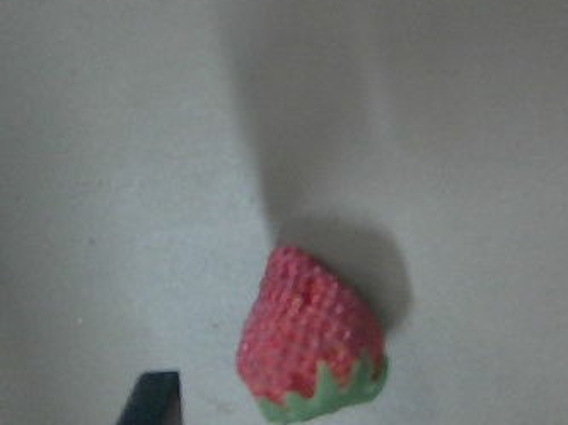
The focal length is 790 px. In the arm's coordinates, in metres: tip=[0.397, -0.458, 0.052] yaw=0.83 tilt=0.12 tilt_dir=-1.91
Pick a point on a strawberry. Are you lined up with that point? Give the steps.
Strawberry: at (311, 350)
Spot straight below the gripper: (385, 298)
Gap right in the picture ≈ -0.019 m
Gap up in the picture ≈ -0.006 m
Picture right, in the arm's axes = (cos(yaw), sin(yaw)) = (cos(0.83), sin(0.83)) = (0.675, 0.738)
Picture up, in the arm's axes = (-sin(yaw), cos(yaw)) = (-0.738, 0.675)
Move = gap right × picture right + gap up × picture up = -0.019 × (0.675, 0.738) + (-0.006) × (-0.738, 0.675) = (-0.008, -0.018) m
Goal = tip + move = (0.397, -0.458) + (-0.008, -0.018) = (0.389, -0.476) m
Distance to move = √((-0.008)² + (-0.018)²) = 0.01970 m
Lined up (within 0.02 m)? 0.01970 < 0.02, so yes
